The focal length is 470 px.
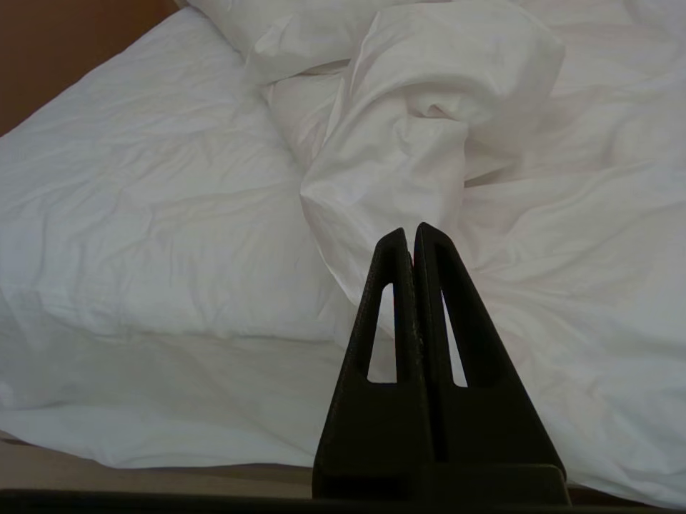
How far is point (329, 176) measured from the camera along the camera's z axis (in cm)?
32.6

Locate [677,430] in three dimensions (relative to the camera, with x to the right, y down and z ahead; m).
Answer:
(0.227, 0.118, 0.300)

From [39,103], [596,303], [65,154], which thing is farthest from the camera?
[39,103]

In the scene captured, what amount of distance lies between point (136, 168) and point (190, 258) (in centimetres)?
20.9

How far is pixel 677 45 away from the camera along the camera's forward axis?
70.4 centimetres

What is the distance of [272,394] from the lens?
52.0cm

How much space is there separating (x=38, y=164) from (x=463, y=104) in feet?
1.964

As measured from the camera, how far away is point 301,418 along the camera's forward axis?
20.86 inches

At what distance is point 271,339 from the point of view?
466 mm

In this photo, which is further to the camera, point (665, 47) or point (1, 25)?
point (1, 25)

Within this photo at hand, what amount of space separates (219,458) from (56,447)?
0.234 metres

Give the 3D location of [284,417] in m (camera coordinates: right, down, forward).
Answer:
(-0.067, 0.185, 0.537)

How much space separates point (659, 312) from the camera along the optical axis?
0.327 metres

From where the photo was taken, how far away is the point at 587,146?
0.512 metres

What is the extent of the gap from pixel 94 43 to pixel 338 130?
2.189 m

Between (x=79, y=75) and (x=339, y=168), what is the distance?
209.1 cm

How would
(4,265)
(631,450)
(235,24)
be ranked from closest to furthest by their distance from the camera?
(631,450) < (4,265) < (235,24)

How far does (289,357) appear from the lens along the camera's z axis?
1.568 ft

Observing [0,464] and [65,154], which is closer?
[65,154]

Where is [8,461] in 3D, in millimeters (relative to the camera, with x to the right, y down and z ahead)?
(-672, 413, 967)

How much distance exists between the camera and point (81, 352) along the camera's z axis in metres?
0.538

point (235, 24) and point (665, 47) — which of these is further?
point (235, 24)

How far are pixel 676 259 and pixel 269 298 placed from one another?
0.358 m
